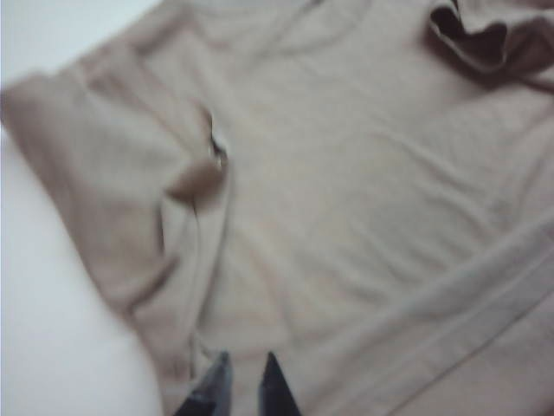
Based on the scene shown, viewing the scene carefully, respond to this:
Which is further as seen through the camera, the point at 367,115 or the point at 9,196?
the point at 367,115

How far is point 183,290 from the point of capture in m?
0.26

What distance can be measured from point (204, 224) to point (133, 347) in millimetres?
91

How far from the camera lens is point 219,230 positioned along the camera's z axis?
0.923 feet

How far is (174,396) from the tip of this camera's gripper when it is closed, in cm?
17.9

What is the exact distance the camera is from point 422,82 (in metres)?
0.35

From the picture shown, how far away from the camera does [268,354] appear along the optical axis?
0.26m

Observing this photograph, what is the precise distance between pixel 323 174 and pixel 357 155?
0.116 feet

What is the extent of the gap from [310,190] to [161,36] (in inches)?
6.91

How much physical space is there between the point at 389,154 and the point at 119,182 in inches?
8.32

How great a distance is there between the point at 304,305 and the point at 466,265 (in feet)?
0.44

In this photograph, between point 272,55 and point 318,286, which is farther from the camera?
point 272,55

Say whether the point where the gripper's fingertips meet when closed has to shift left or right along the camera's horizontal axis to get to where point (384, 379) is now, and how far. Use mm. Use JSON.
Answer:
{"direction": "right", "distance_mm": 78}

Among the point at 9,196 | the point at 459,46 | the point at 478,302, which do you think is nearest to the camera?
the point at 9,196

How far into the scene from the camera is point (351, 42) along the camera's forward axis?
0.36 m

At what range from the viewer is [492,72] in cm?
36.6

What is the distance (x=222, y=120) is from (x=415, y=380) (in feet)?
0.78

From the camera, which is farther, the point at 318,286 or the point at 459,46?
the point at 459,46

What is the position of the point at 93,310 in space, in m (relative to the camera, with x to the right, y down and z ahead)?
(-0.121, 0.065, 0.252)

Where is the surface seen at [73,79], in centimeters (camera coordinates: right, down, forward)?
(-15.8, -9.7, 29.5)

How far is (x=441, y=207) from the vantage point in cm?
32.0

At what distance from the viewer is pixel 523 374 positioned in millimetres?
289

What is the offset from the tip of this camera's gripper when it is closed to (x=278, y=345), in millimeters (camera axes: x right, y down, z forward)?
(5, 54, 170)

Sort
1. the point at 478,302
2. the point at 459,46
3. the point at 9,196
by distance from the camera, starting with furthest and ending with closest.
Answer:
the point at 459,46, the point at 478,302, the point at 9,196

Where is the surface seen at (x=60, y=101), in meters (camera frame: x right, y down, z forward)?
(-0.152, -0.073, 0.268)

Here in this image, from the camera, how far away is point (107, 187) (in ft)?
0.90

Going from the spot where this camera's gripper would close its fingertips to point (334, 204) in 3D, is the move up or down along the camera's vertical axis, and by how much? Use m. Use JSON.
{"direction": "up", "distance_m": 0.042}
